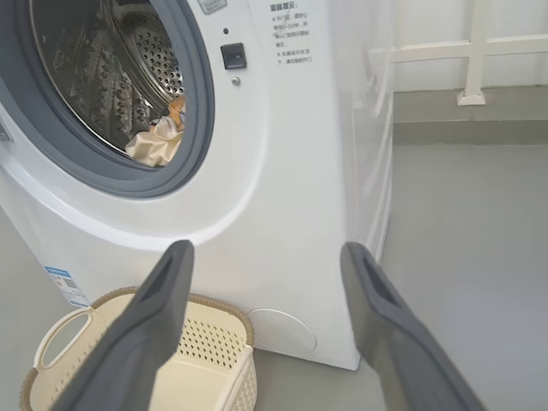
Is the spot at pixel column 192, row 99 more in the foreground than the spot at pixel column 407, row 170?
=> Yes.
Okay, the spot at pixel column 59, row 209 versus the spot at pixel column 405, row 249: which one's closer to the camera? Use a full sentence.
=> In the depth comparison of the spot at pixel column 59, row 209 and the spot at pixel column 405, row 249, the closer one is the spot at pixel column 59, row 209.
Camera distance of the spot at pixel column 65, row 117 in meters? A rough figure will do. Use a full sentence.
=> The distance from the camera to the spot at pixel column 65, row 117 is 0.56 m.
From this vantage point, how far off is the spot at pixel column 465, row 73 in meters? A rough figure will do. Use a full sentence.
=> The depth of the spot at pixel column 465, row 73 is 1.19 m.
Find the depth of the spot at pixel column 158, row 167. Measure in meters. A rough figure will do. Use a full sentence.
=> Relative to the camera, the spot at pixel column 158, row 167 sits at a depth of 0.55 m.
How far is it from the spot at pixel column 59, row 209 over to the spot at pixel column 192, row 99 in meters? A rough figure will do. Use a full sentence.
=> The 3D distance between the spot at pixel column 59, row 209 and the spot at pixel column 192, row 99 comes to 0.33 m.
